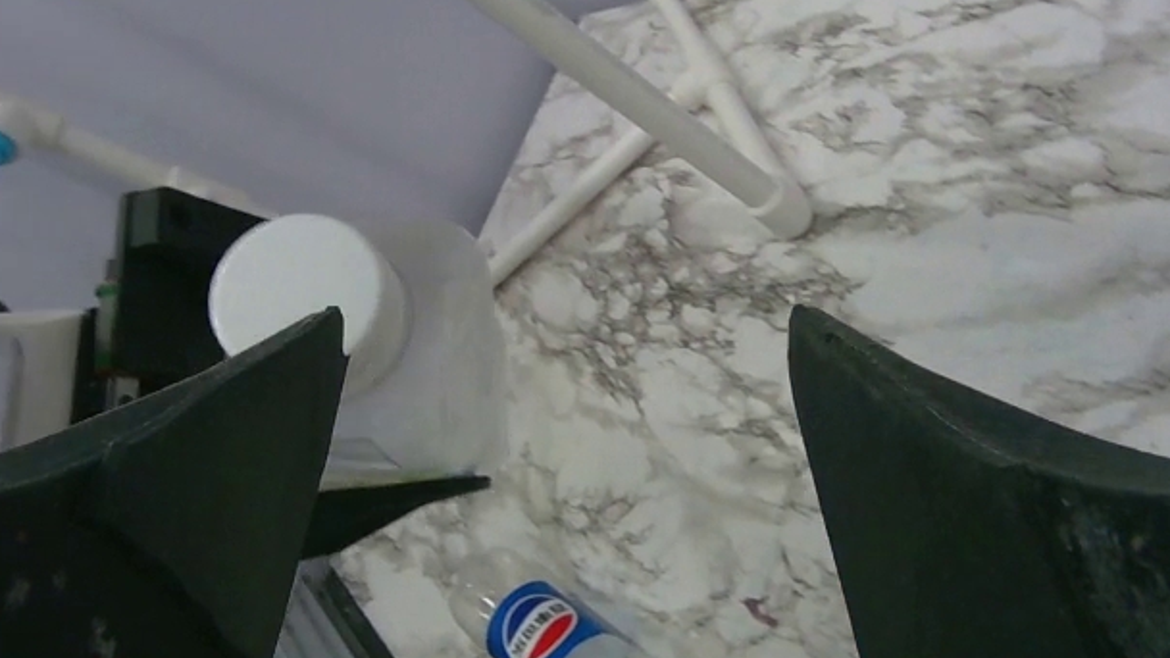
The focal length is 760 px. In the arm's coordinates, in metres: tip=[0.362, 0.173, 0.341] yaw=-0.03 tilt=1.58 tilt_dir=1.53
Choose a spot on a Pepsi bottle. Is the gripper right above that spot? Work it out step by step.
Pepsi bottle: pixel (534, 626)
Going straight down, the gripper lands at: (1099, 617)
Gap right in the picture ≈ -0.313 m
Gap up in the picture ≈ 0.041 m
Picture right, in the arm's axes = (cos(yaw), sin(yaw)) = (cos(-0.03), sin(-0.03)) = (1.000, -0.030)
Picture up, in the arm's axes = (-sin(yaw), cos(yaw)) = (0.030, 1.000)
Move = gap right * picture right + gap up * picture up = -0.313 * (1.000, -0.030) + 0.041 * (0.030, 1.000) = (-0.312, 0.050) m
New position = tip + move = (0.362, 0.173) + (-0.312, 0.050) = (0.050, 0.223) m
Distance to move = sqrt((-0.312)^2 + 0.050^2) = 0.316 m
Lined up (within 0.02 m)? 0.316 >= 0.02, so no
